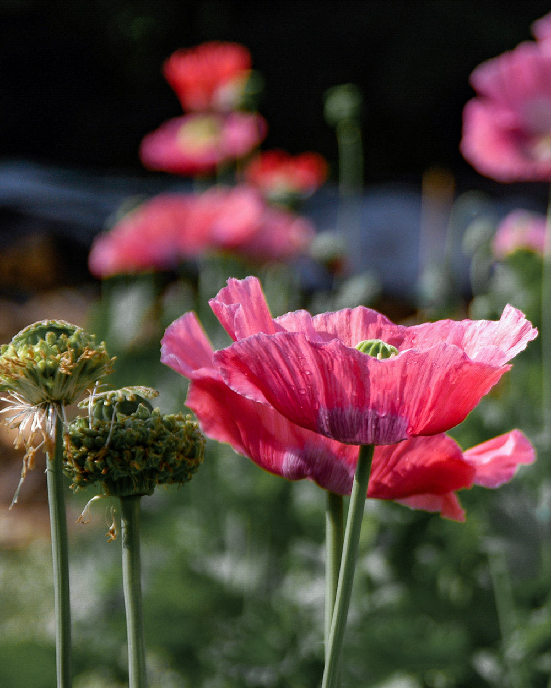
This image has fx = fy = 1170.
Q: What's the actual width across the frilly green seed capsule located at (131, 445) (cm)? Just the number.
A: 3.6
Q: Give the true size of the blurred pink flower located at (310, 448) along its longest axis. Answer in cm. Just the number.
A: 10.7
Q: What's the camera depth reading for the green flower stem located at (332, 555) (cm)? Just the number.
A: 31.3
